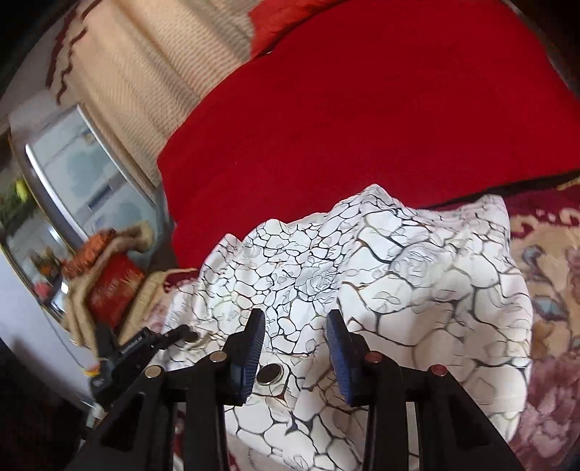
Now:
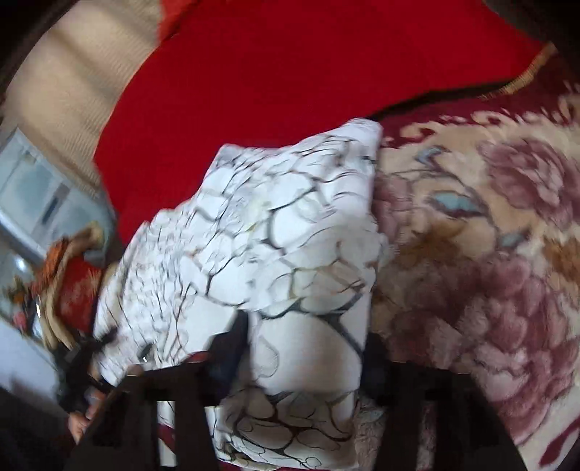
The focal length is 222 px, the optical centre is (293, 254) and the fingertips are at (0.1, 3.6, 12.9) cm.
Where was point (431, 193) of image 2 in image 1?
[533, 297]
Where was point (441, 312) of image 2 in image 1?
[531, 398]
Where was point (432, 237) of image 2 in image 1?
[533, 337]
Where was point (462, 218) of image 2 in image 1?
[551, 321]
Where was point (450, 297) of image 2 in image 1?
[538, 387]
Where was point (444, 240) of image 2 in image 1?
[540, 340]
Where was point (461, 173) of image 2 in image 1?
[554, 279]
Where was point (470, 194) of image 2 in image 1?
[558, 299]
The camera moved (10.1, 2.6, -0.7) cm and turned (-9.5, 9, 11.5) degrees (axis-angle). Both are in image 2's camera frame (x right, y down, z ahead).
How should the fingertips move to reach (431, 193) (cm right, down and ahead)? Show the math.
Same point in image 1: (533, 297)
Lens distortion: too large to triangulate
Depth ≈ 15.9 cm
Right of the camera ≈ 11.8 cm
Down from the camera ≈ -5.2 cm
Offset = (right, down, depth) - fingertips = (11.8, -5.2, 15.9) - (0.1, 3.6, 12.9) = (11.7, -8.8, 3.0) cm
Between the fingers? no
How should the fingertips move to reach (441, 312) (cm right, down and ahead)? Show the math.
Same point in image 1: (531, 398)
Lens distortion: too large to triangulate
Depth ≈ 11.3 cm
Right of the camera ≈ 9.3 cm
Down from the camera ≈ 3.7 cm
Offset = (right, down, depth) - fingertips = (9.3, 3.7, 11.3) - (0.1, 3.6, 12.9) = (9.2, 0.1, -1.6) cm
Between the fingers? no
